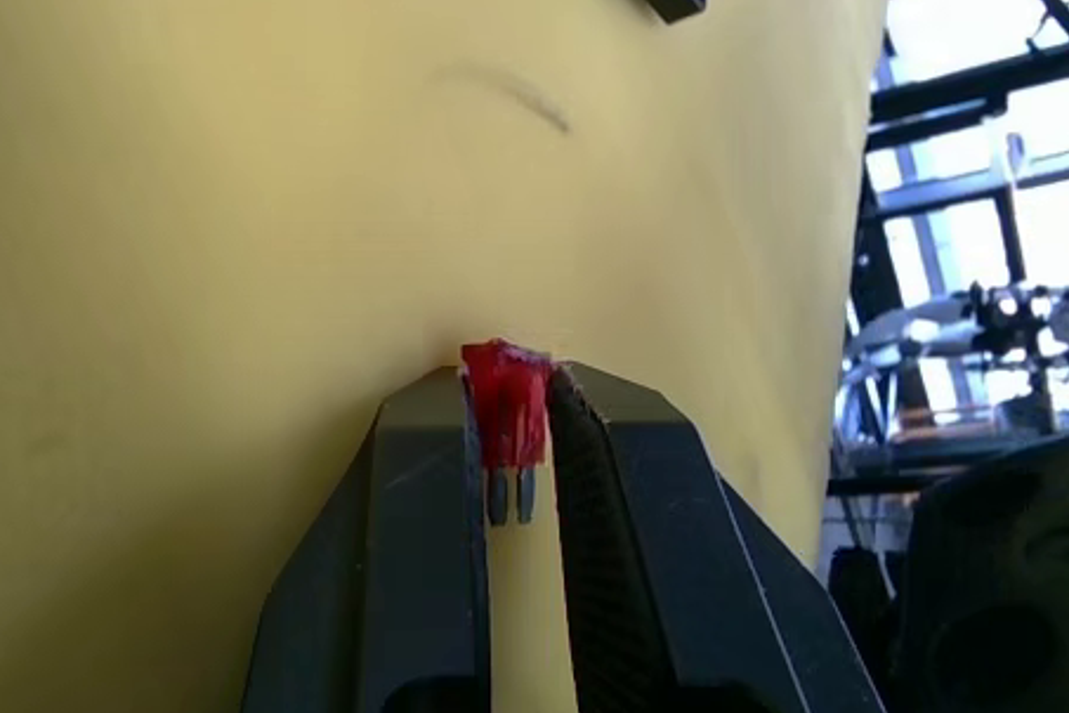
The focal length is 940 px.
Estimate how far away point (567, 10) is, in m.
0.144
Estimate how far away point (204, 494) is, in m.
0.072
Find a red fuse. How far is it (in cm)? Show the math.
Position in the image: (506, 407)
Edge pixels: (504, 342), (522, 522)
Span in the image = sqrt((522 - 504)^2 + (522 - 342)^2) = 181 px
Actual span ≈ 2.0 cm
Distance = focal length * actual span / span in the image = 940 * 2.0 / 181 = 10.4 cm
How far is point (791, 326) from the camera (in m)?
0.225
